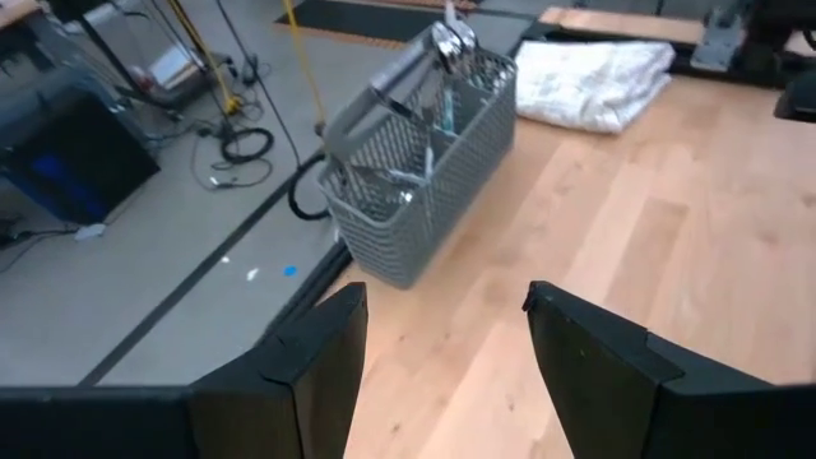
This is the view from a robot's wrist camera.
- gap fingertips the basket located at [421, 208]: 13.9 in.
